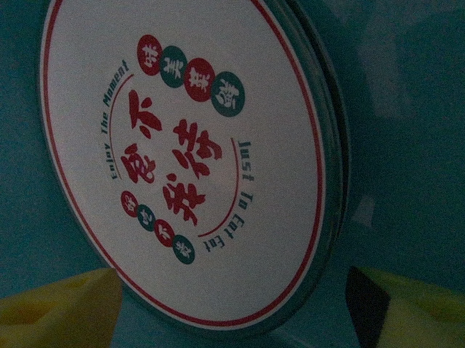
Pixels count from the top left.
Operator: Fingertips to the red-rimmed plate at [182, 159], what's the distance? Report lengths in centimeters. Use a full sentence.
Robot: From the fingertips, the distance to the red-rimmed plate at [182, 159] comes to 6 cm.
